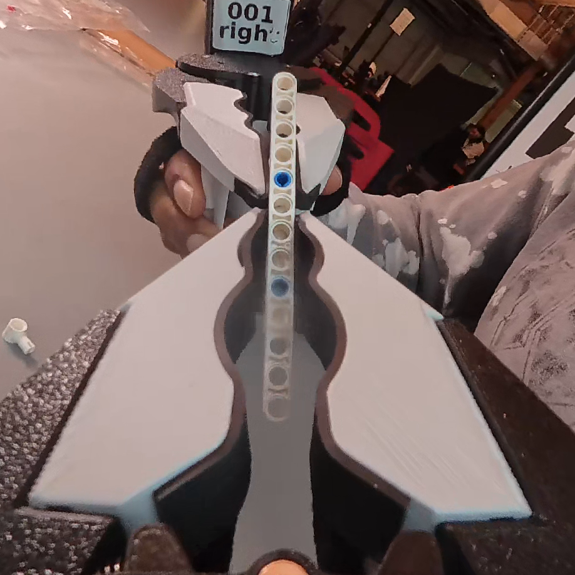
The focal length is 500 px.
What distance is the spot at pixel (68, 365) from the camera at? Answer in m. Round it. Answer in a sentence.
Its depth is about 0.08 meters.

Give the depth of the spot at pixel (209, 535) relative to the camera. Answer in m. Round it. Answer in a sentence.
I'd estimate 0.08 meters.

Work out how far the spot at pixel (132, 90) is from the spot at pixel (68, 365). Answer in m. Round it. Answer in a sentence.
The distance is about 0.58 meters.

please estimate depth for the spot at pixel (182, 437)
Answer in m. Round it. Tell me briefly.
0.07 meters, roughly.

At what distance from the camera does the spot at pixel (248, 381) appear? Answer in m. Round it. Answer in a sentence.
It's roughly 0.30 meters from the lens.

As seen in the photo, which lies farther from the camera: the spot at pixel (89, 304) or the spot at pixel (488, 391)? Answer in a sentence.
The spot at pixel (89, 304), it's more distant.

From the camera, how far is the spot at pixel (132, 90)? Answer in m. Round it. Tell me briefly.
Around 0.58 meters.

